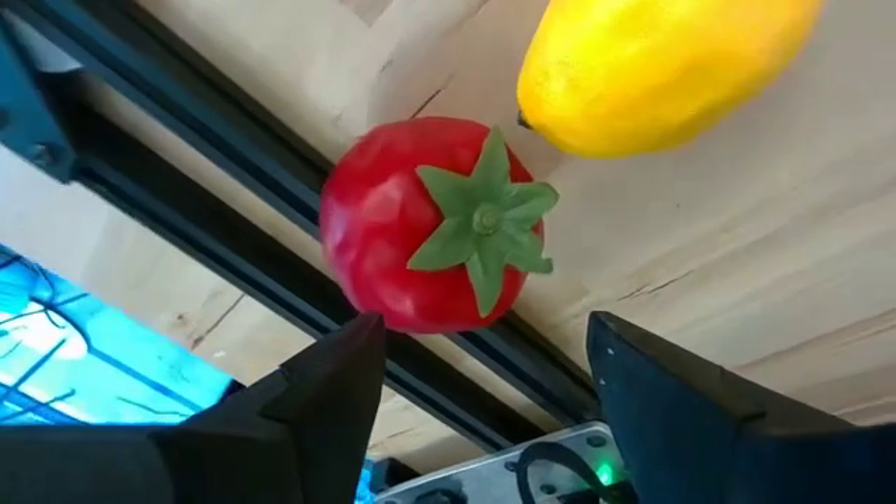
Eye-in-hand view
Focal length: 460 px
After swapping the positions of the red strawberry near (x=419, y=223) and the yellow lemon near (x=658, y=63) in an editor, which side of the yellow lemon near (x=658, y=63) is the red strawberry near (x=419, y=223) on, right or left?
right
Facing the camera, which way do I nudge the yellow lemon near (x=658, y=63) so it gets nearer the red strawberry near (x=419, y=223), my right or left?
right
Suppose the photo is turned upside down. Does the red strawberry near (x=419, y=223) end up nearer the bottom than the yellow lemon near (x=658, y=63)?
no
